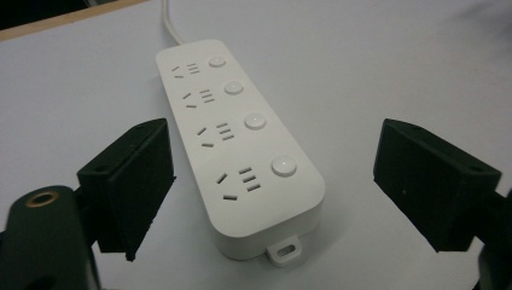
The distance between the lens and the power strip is 6.7 inches.
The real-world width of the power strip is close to 2.6 inches.
